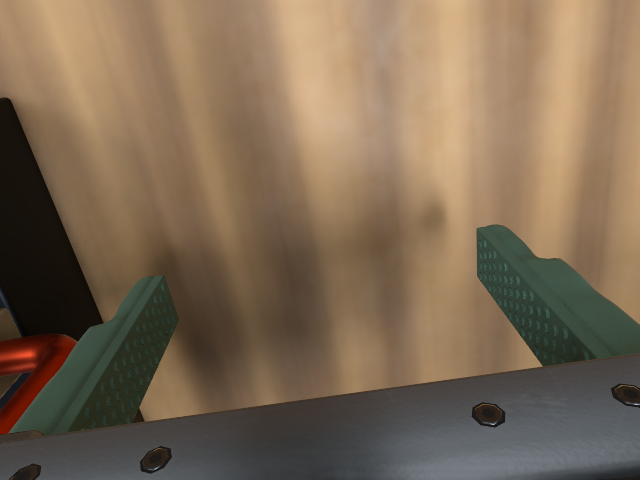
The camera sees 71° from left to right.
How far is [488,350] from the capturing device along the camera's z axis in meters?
0.237

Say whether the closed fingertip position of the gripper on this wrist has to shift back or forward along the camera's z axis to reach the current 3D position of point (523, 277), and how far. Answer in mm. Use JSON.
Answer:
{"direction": "back", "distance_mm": 40}

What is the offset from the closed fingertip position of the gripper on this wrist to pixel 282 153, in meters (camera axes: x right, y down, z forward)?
(-0.017, -0.050, 0.030)

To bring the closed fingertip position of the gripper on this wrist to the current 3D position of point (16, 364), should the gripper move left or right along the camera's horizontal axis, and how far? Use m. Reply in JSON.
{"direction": "left", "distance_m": 0.100}

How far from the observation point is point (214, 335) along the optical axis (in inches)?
9.00

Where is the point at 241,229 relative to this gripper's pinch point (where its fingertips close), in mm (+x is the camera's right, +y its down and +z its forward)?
(-37, -18, 43)

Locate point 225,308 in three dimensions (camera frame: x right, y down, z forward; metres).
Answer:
(-0.047, 0.034, 0.223)

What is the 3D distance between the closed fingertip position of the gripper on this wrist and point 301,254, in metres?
0.050

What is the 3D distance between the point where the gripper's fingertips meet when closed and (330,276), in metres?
0.054

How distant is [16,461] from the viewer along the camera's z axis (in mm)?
72

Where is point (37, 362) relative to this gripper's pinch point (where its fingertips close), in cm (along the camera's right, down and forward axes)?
(-9.3, 2.7, -1.7)

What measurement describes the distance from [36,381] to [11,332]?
0.045 metres

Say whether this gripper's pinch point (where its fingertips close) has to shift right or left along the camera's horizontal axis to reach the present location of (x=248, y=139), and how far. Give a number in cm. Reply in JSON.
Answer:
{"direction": "left", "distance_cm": 3.1}

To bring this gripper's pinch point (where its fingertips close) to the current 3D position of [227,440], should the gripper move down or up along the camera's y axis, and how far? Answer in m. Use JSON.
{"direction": "down", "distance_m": 0.018}

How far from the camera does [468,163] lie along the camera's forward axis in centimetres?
19.7

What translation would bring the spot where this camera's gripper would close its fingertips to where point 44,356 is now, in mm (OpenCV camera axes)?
(-87, 24, -22)

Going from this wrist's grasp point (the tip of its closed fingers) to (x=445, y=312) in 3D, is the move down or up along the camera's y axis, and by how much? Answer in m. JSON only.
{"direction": "down", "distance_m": 0.024}

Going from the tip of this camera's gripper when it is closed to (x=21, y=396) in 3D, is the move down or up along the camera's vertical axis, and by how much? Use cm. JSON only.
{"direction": "down", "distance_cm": 3.0}
